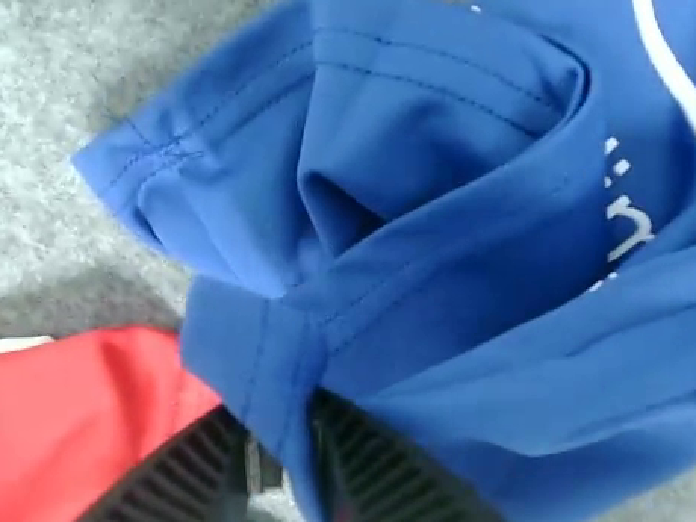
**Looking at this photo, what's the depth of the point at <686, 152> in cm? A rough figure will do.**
16

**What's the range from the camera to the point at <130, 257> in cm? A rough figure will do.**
19

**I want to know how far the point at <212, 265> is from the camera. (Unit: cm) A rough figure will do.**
18

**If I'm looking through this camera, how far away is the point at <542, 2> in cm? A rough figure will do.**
15

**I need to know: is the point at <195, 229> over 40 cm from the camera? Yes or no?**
no

